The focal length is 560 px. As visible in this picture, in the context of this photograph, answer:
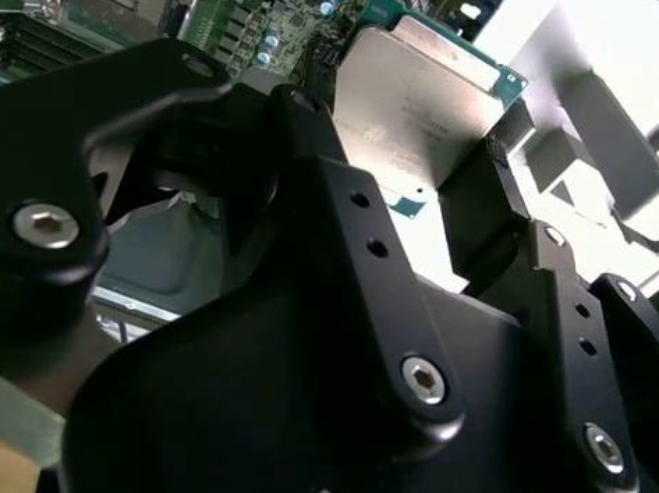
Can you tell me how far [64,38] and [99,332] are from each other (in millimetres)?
346

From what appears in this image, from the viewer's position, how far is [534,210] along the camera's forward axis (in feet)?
1.49

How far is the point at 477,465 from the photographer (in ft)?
0.23

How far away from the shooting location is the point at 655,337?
0.11m

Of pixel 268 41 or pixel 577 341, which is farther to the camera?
pixel 268 41

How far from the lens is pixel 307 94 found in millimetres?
117

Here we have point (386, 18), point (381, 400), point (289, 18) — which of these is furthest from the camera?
point (289, 18)

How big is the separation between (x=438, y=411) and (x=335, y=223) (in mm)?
31

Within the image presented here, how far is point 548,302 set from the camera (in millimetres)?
98

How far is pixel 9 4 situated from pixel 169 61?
314mm

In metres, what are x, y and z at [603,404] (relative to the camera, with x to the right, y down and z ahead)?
(0.041, 0.024, 0.081)

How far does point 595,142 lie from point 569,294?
0.27 m

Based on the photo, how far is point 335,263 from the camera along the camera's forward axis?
0.08 metres

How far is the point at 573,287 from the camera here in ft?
0.34

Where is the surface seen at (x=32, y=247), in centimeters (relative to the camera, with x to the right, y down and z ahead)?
(-3.3, 0.0, 6.3)

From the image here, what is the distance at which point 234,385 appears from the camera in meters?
0.07

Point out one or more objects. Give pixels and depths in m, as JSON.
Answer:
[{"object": "cpu", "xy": [413, 110], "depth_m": 0.143}]

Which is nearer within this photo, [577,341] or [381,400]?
[381,400]
